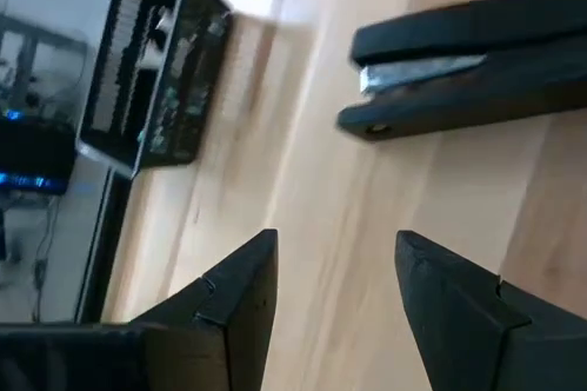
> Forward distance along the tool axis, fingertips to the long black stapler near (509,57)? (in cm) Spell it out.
Six centimetres.
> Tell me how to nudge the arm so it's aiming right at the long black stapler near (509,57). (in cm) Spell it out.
Right seven centimetres and up five centimetres.
